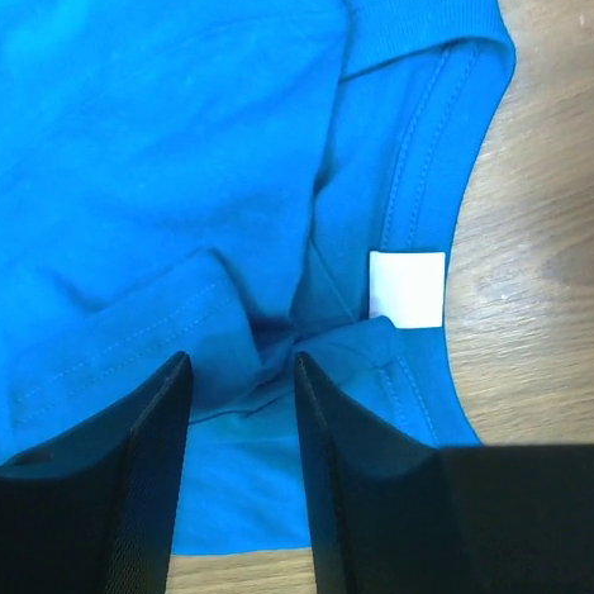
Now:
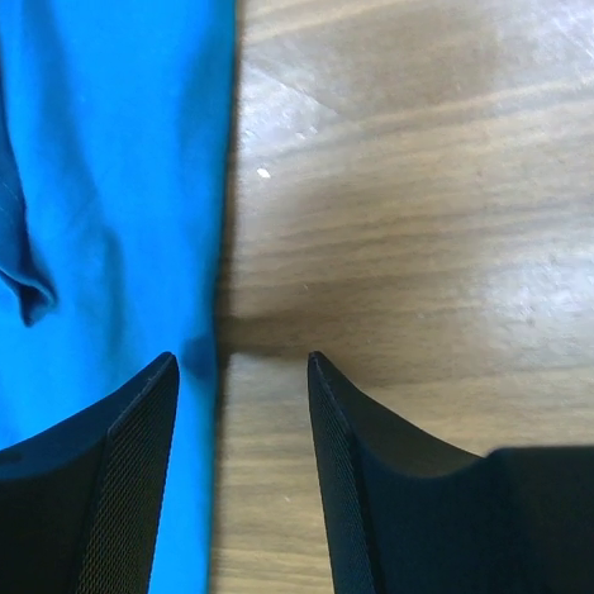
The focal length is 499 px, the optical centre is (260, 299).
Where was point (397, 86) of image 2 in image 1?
out of view
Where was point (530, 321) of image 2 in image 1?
out of view
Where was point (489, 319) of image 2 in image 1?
out of view
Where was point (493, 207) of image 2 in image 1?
out of view
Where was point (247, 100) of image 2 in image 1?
out of view
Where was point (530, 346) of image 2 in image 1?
out of view
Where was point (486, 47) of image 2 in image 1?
out of view
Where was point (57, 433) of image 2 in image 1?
on the gripper
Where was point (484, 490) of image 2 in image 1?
on the gripper
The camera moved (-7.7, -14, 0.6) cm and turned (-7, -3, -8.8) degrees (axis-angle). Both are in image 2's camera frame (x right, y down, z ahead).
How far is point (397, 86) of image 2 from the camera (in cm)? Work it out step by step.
Same point in image 1: out of view, so can't triangulate
Estimated depth ≈ 11.9 cm
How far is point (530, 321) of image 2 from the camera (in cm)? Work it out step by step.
Same point in image 1: out of view, so can't triangulate
Estimated depth ≈ 12.9 cm
